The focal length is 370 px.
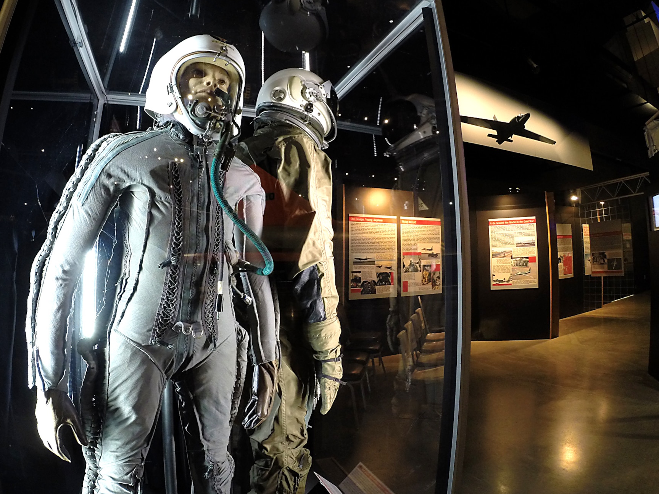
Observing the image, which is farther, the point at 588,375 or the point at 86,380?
the point at 588,375

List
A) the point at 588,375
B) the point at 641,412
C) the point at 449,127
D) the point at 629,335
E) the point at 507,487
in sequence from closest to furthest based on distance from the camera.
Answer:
the point at 449,127, the point at 507,487, the point at 641,412, the point at 588,375, the point at 629,335

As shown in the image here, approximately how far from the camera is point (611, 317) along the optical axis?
4603 mm

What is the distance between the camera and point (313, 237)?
1382 mm

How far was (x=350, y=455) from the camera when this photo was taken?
191cm

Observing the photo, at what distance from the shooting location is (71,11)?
104cm

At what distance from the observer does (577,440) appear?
2.65 m

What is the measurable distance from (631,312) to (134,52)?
528 centimetres

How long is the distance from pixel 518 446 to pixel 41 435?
9.15ft

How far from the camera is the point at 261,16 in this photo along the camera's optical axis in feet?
4.29

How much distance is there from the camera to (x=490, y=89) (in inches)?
120

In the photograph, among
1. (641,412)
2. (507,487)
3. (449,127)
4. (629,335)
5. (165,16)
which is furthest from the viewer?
(629,335)

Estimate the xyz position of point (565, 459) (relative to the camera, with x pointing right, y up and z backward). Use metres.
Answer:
(1.52, -1.37, -2.42)

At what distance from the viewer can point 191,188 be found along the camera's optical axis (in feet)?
3.32

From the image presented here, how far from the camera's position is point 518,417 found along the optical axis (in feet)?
9.69

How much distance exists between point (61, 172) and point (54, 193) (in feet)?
0.22

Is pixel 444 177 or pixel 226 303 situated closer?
pixel 226 303

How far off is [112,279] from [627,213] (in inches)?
172

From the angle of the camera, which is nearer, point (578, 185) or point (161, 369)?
point (161, 369)

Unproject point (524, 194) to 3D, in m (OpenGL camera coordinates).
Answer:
(2.48, 0.67, -4.79)

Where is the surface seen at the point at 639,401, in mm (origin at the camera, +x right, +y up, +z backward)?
(2594, -1296, -3174)

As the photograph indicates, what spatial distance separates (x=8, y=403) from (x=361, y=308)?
1.27m

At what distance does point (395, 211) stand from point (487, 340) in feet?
12.3
